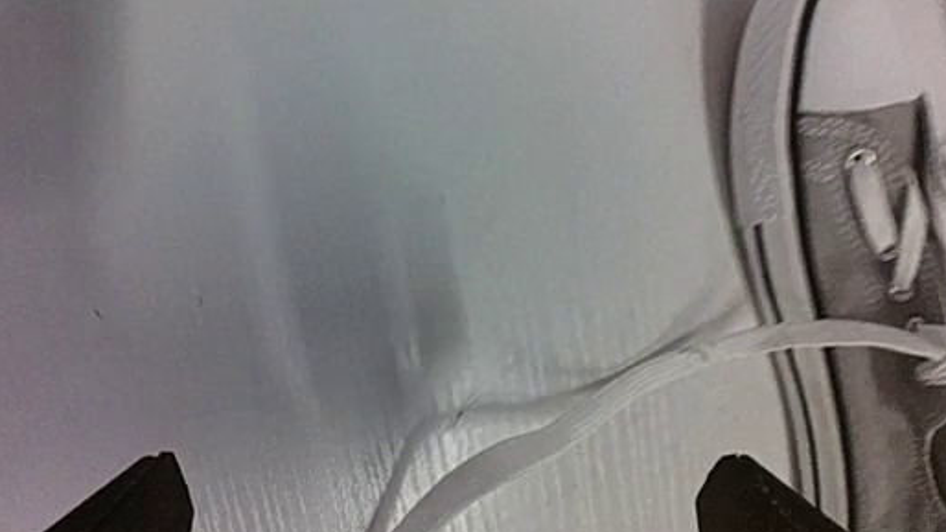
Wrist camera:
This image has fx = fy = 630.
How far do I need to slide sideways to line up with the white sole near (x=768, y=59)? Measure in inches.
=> right by 3.9 inches
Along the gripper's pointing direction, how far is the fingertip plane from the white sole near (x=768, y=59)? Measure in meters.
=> 0.117 meters
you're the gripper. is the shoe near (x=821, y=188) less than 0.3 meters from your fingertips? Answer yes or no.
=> yes
